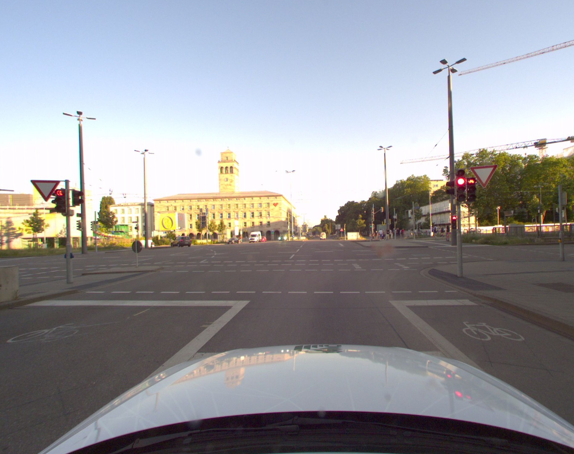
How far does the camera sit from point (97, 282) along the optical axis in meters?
10.5

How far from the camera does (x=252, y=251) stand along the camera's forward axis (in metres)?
25.8

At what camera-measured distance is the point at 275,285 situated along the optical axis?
8839 mm

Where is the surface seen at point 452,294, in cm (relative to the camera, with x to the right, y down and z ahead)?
(421, 168, 694)

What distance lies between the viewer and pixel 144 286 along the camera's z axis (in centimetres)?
932

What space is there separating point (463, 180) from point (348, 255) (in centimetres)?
986

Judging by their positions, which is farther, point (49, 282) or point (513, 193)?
point (513, 193)

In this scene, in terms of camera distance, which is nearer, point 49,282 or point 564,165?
point 49,282

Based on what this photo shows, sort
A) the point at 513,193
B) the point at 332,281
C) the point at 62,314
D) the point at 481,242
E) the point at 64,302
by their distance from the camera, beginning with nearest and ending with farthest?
the point at 62,314 → the point at 64,302 → the point at 332,281 → the point at 481,242 → the point at 513,193

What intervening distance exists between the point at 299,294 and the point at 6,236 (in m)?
82.3

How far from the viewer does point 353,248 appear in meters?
24.4

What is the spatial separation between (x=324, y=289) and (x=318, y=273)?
3.12 metres

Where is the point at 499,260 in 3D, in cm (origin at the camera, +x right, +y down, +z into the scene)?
(1069, 165, 1358)

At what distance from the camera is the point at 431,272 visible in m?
10.6

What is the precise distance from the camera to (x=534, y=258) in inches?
538

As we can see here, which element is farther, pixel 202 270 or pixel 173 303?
pixel 202 270

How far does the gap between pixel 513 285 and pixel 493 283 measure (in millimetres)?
474

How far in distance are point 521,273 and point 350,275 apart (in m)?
5.88

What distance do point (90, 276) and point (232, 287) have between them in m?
8.10

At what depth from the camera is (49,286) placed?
10.4m

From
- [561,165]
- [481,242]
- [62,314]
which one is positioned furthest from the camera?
[561,165]

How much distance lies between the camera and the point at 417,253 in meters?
18.0

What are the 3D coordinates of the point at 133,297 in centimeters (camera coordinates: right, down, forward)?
(-385, 177, 774)
